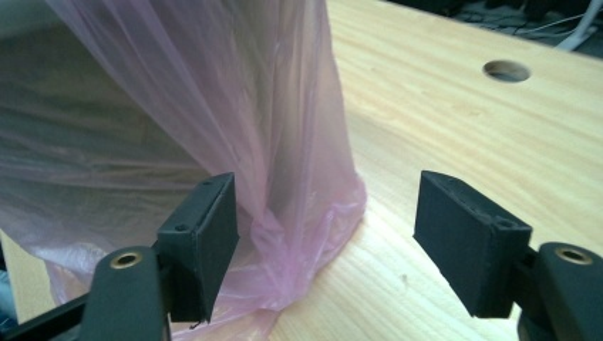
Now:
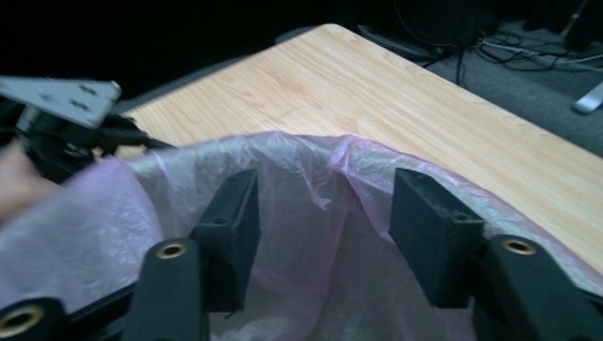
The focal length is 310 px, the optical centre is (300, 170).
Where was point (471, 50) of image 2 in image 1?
hidden
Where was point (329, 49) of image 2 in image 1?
out of view
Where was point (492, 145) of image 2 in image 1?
[394, 28]
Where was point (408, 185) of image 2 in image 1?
on the gripper
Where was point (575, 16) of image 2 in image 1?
out of view
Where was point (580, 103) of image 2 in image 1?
hidden
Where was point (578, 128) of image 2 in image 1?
hidden
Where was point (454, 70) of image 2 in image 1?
hidden
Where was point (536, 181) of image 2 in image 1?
[425, 44]
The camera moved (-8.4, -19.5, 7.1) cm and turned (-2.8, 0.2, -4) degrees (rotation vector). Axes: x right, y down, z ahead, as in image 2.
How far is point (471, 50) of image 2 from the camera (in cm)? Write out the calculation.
Match in image 1: hidden, so can't triangulate
Estimated depth ≈ 167.4 cm
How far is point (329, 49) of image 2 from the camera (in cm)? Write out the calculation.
Match in image 1: out of view, so can't triangulate
Estimated depth ≈ 53.8 cm
